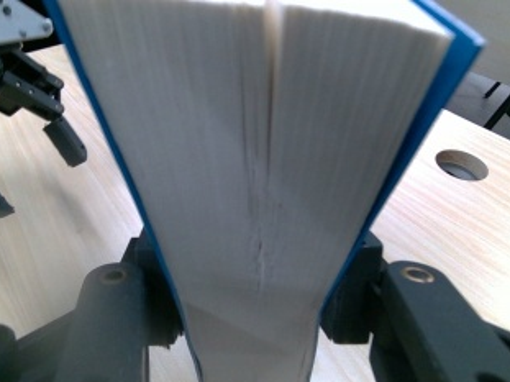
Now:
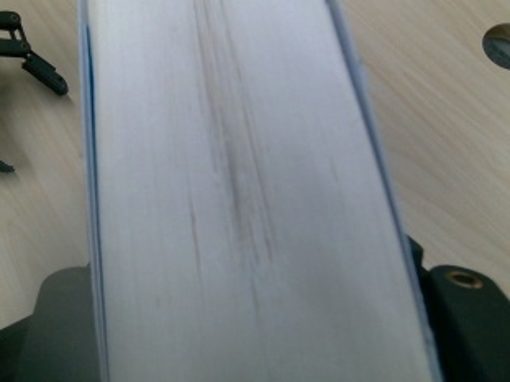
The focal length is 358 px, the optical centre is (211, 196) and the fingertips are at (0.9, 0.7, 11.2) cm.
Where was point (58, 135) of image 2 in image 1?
[58, 209]
